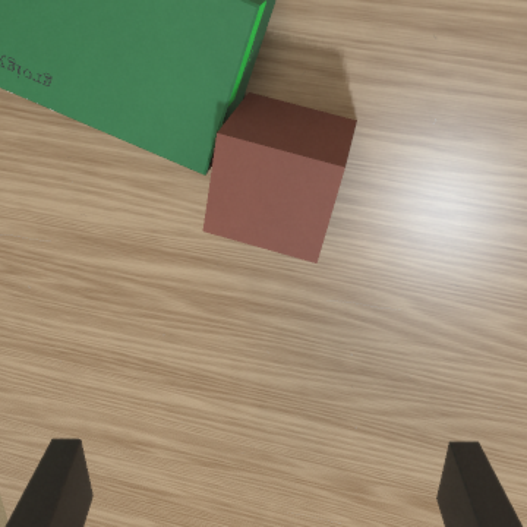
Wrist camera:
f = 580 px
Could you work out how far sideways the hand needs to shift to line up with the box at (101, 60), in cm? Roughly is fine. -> 5 cm to the left
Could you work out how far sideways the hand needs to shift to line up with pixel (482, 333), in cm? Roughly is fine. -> 9 cm to the right
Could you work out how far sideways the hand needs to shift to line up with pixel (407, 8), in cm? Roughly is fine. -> 5 cm to the right
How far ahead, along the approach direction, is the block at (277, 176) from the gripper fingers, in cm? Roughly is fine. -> About 10 cm
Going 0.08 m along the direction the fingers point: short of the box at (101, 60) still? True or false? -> True
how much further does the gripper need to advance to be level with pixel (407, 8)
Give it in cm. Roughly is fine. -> About 13 cm
